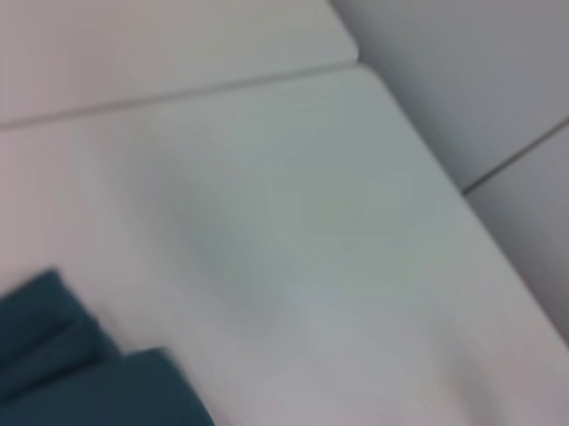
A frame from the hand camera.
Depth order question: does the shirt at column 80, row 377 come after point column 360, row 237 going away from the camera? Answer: nope
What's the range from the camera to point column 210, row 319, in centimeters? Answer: 37.2
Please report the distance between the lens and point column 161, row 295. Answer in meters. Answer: 0.361
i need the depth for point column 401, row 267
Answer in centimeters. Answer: 50.5
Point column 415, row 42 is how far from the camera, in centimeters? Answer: 62.8
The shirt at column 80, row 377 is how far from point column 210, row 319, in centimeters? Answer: 9.3
